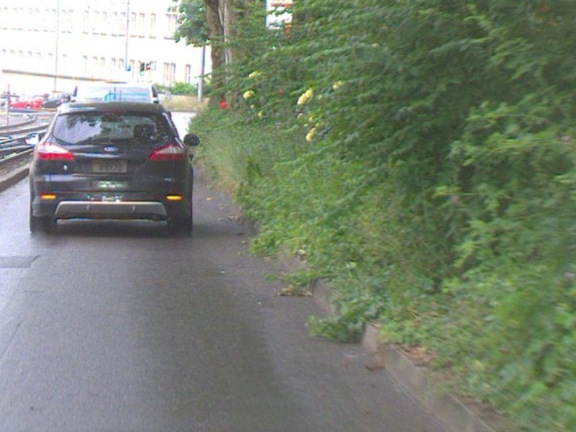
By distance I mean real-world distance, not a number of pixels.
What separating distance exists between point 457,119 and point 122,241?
11.3 m

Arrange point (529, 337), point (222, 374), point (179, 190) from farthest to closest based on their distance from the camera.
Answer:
point (179, 190) > point (222, 374) > point (529, 337)

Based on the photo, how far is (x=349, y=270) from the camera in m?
22.0

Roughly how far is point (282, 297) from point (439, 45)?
3286mm

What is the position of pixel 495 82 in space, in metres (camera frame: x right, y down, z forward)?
(1.38, -0.88, 18.85)

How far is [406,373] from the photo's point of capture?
15.8 metres

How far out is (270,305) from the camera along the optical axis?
20.1m

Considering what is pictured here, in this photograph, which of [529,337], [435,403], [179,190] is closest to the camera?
[529,337]

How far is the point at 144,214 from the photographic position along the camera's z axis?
30.9 meters

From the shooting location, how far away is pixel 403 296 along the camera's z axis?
60.1ft

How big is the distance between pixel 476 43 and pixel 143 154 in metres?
11.5

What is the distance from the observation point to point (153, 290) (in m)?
22.3

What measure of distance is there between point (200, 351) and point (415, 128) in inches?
111

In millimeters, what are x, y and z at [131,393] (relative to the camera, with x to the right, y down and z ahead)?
(-814, 920, 14664)

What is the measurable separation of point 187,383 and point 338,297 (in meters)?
6.68

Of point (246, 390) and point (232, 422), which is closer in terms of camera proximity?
point (232, 422)

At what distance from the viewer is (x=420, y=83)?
1885 centimetres

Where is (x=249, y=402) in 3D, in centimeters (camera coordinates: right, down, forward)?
(-19, 93, 1415)

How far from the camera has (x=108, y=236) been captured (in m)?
30.0

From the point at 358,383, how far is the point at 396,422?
175cm

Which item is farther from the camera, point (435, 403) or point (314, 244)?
point (314, 244)

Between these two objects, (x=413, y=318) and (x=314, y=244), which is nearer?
(x=413, y=318)

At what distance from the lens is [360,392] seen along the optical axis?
49.0 ft
